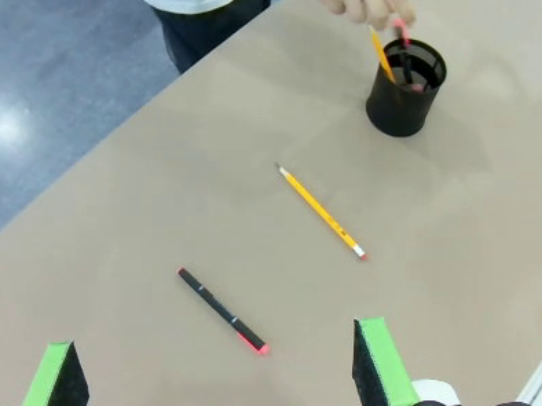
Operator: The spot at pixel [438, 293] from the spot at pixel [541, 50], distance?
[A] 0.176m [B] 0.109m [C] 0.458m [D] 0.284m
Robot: C
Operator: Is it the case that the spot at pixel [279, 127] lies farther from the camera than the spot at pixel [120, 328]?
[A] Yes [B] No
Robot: A
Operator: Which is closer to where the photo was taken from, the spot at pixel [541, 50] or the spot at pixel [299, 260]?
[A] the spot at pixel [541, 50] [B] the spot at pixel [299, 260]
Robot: B
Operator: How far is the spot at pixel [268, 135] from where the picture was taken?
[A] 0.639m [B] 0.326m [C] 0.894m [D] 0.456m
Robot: A
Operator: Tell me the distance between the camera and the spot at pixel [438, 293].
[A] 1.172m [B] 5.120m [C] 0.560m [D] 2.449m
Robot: C
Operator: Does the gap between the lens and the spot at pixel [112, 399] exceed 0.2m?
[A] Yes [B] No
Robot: A
